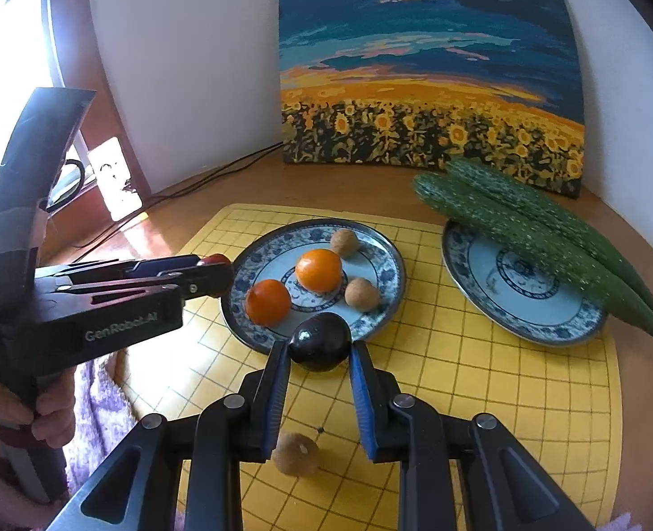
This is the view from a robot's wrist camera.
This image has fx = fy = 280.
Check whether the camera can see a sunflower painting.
Yes

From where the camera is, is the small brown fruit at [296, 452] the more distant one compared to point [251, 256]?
No

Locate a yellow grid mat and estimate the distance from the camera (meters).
[477, 381], 0.147 m

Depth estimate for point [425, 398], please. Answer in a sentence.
The estimated depth of point [425, 398] from the camera is 0.147 m.

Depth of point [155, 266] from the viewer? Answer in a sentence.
Point [155, 266] lies at roughly 0.158 m from the camera.

